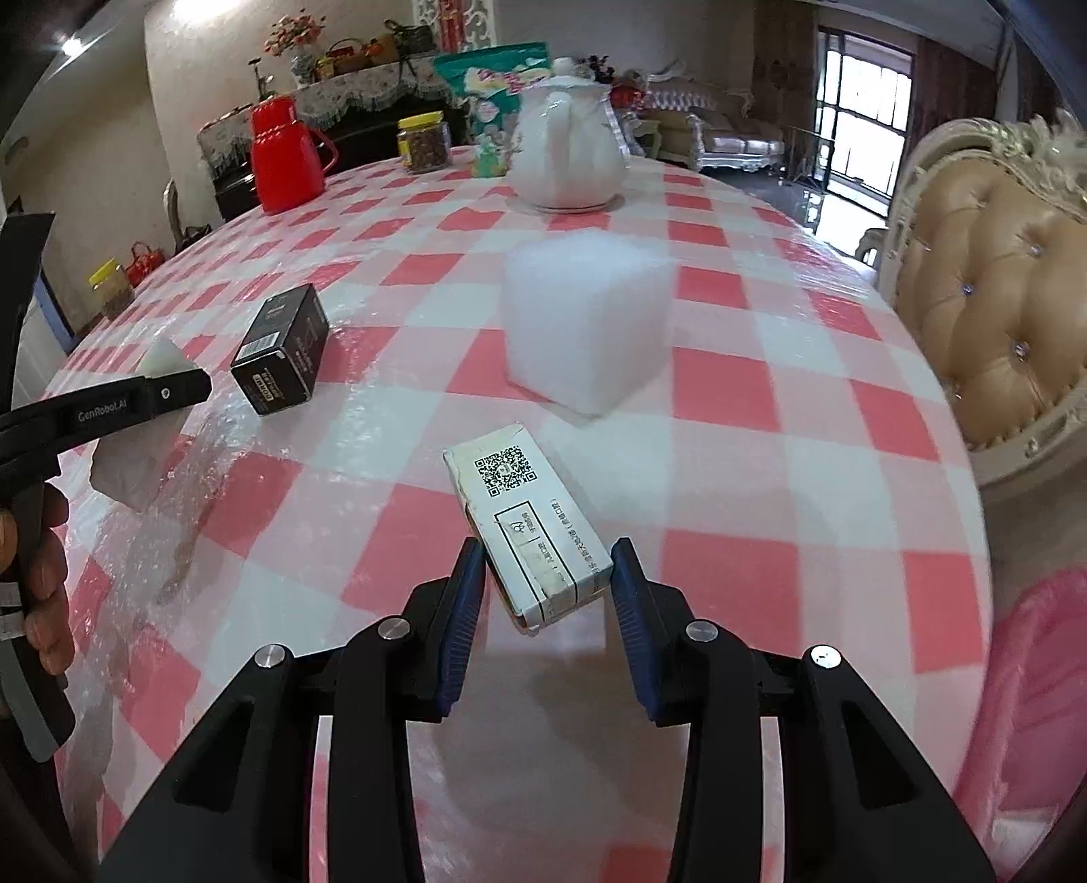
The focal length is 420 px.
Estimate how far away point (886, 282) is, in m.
0.49
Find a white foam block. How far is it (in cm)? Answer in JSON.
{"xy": [586, 299], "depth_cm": 14.1}
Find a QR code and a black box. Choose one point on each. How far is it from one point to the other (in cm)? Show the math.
QR code: pixel (503, 470), depth ≈ 13.9 cm
Black box: pixel (277, 360), depth ≈ 18.8 cm
Difference across the image ≈ 14.1 cm
Depth difference = 18.8 - 13.9 = 4.9 cm
Straight-line distance = sqrt(difference across the image^2 + depth difference^2) = sqrt(14.1^2 + 4.9^2) = 14.9 cm
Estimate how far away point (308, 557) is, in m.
0.15
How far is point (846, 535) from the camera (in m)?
0.14
